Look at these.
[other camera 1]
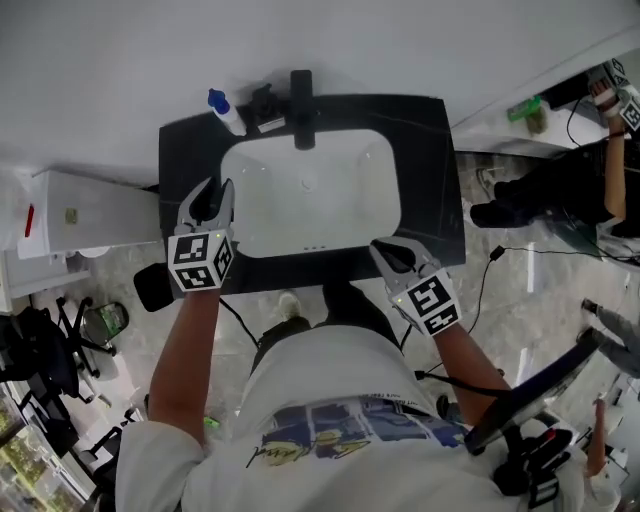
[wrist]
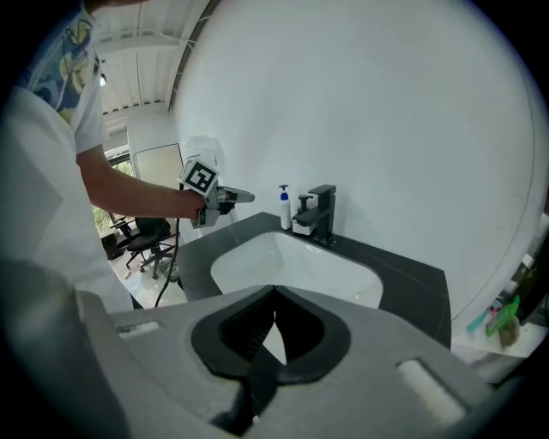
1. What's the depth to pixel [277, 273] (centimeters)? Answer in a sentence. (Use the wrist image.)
I'd say 46.4 cm.
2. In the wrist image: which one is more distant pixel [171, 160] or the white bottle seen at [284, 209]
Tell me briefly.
Looks like pixel [171, 160].
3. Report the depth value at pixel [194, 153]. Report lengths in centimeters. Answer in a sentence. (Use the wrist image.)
It's about 80.7 cm away.
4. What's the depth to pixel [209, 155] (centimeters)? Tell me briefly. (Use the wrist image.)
Around 87.8 cm.
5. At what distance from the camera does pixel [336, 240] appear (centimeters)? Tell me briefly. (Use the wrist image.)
40.8 cm from the camera.
